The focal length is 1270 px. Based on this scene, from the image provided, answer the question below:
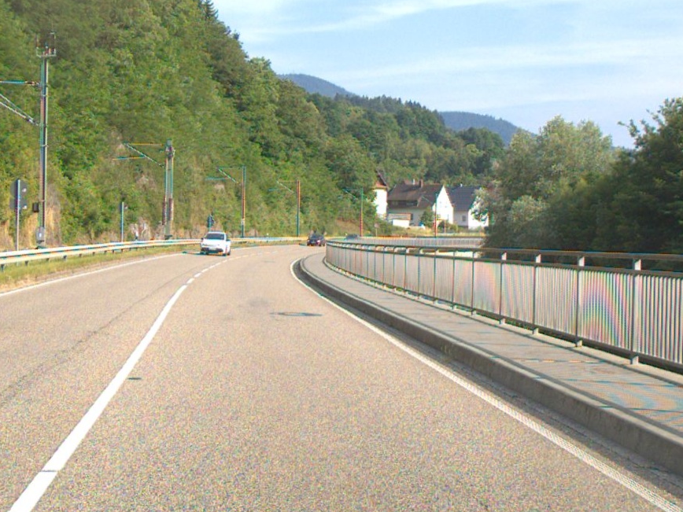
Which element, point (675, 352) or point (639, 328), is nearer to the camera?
point (675, 352)

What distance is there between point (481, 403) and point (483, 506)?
4.76m

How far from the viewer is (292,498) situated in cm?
730

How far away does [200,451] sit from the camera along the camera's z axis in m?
8.79

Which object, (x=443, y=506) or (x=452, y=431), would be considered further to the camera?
(x=452, y=431)

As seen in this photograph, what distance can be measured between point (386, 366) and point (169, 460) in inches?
277

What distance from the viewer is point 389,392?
12736mm

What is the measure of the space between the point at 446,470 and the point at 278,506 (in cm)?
161

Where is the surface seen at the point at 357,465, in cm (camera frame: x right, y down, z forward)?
(10, 134, 855)

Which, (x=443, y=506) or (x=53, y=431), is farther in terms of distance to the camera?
(x=53, y=431)

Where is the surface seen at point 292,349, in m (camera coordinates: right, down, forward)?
(-0.68, 1.23, 17.47)

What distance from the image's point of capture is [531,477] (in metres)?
8.34

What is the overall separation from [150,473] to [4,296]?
71.3 feet

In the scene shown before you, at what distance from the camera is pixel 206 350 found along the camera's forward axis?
55.2 ft

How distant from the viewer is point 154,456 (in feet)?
28.6

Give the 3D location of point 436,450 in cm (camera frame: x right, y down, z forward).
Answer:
(68, 134, 926)

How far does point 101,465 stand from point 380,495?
201cm

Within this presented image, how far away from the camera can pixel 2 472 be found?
798cm

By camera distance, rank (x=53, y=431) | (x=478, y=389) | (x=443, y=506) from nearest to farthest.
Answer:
(x=443, y=506) < (x=53, y=431) < (x=478, y=389)

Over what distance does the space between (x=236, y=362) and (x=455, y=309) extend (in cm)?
1032

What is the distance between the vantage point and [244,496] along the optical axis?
7351 mm

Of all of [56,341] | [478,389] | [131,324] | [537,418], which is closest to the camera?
[537,418]

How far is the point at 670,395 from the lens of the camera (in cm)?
1137
